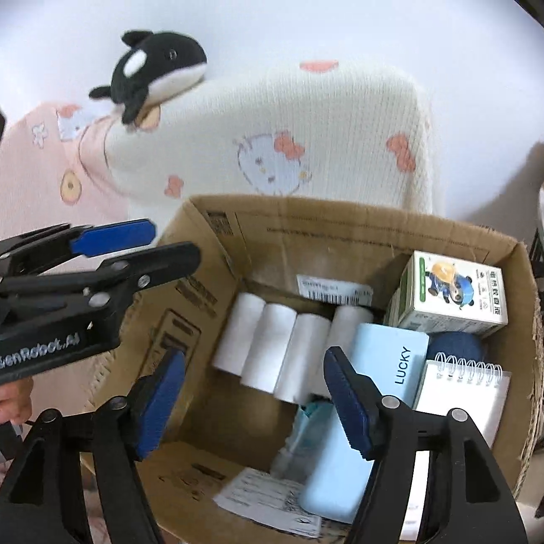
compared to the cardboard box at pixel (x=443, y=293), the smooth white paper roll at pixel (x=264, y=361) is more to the left in this shot.
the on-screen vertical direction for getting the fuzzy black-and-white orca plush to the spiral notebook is down
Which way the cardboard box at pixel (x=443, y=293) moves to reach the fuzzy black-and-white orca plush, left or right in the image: left.
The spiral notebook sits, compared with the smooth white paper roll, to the right in the photo.
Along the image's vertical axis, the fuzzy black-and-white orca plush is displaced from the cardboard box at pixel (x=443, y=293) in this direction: up.
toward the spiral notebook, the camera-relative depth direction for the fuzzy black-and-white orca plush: closer
